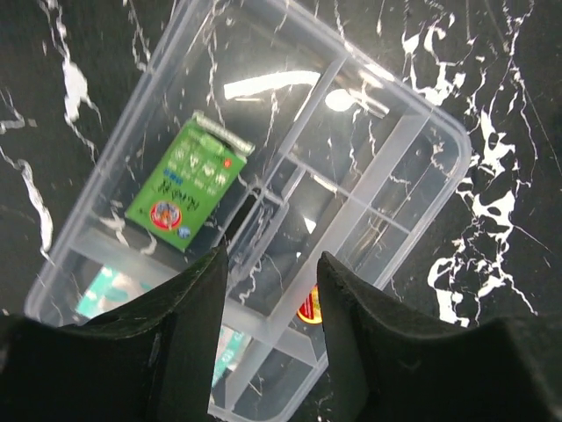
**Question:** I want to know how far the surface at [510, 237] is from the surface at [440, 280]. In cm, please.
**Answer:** 5 cm.

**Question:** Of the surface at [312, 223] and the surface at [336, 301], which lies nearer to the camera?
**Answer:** The surface at [336, 301].

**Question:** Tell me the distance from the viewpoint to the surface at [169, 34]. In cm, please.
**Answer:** 17 cm.

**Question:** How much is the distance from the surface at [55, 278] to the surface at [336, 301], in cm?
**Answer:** 17 cm.

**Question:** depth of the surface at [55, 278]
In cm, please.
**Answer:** 19 cm.

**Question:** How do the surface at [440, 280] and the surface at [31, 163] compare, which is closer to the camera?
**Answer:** The surface at [31, 163].

